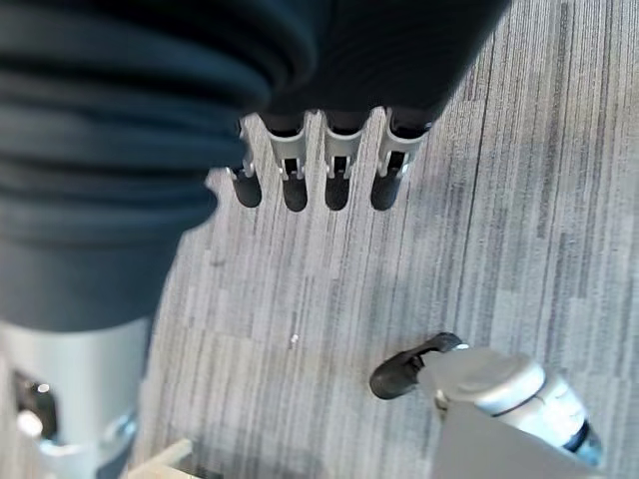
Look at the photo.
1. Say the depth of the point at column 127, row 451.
Looks like 83 mm.
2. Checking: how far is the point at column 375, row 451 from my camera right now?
Its depth is about 600 mm.
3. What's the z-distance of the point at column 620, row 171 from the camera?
I'd estimate 523 mm.
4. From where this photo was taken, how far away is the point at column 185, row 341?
745 mm or so.
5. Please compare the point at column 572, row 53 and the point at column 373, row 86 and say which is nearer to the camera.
The point at column 373, row 86, I think.
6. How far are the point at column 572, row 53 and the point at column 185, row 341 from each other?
The distance is about 969 mm.
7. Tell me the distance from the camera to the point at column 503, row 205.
571 mm or so.
